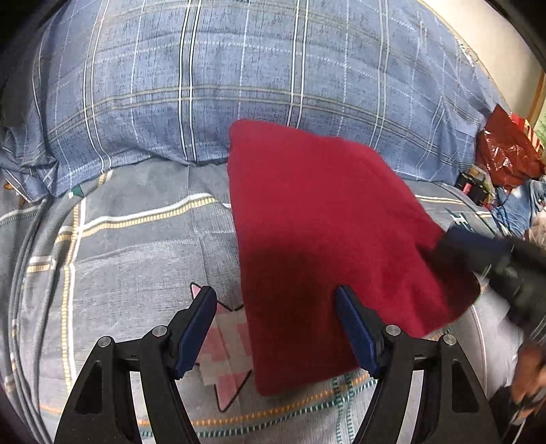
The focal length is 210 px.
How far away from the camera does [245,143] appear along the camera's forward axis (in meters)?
0.19

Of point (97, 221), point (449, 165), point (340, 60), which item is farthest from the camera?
point (449, 165)

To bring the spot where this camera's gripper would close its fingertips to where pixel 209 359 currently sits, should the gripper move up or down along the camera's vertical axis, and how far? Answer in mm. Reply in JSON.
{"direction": "down", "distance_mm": 56}

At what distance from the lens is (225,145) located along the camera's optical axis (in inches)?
10.91

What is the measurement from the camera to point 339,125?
0.29 metres

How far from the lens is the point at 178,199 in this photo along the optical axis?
0.712 feet

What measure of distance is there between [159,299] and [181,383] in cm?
7.0

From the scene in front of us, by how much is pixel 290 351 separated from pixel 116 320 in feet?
0.47

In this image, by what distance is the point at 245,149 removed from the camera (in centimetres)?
18.5

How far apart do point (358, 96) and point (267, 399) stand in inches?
15.37

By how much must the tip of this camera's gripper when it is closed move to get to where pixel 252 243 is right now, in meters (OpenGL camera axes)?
(-0.014, 0.028, -0.001)

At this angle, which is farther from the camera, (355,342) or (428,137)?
(428,137)

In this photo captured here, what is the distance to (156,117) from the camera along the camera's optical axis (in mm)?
215

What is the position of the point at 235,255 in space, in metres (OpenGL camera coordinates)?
(-0.035, -0.020, -0.187)

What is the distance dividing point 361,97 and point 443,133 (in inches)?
10.41

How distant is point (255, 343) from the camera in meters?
0.11

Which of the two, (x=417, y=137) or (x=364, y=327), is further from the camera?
(x=417, y=137)

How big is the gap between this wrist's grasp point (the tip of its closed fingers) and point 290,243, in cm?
3.0

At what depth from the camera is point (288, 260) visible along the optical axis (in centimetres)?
12.6

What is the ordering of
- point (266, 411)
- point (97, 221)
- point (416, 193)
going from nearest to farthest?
1. point (266, 411)
2. point (97, 221)
3. point (416, 193)

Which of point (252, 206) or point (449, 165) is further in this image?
point (449, 165)

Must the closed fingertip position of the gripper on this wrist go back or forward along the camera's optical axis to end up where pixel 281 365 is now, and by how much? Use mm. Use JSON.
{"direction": "back", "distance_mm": 25}

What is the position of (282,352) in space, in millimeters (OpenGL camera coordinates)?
(4, -67, -107)

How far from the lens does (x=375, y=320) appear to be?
7.9 centimetres

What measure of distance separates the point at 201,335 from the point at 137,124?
270mm

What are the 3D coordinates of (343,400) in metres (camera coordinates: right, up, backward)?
(0.053, -0.130, -0.119)

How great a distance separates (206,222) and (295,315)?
0.436 feet
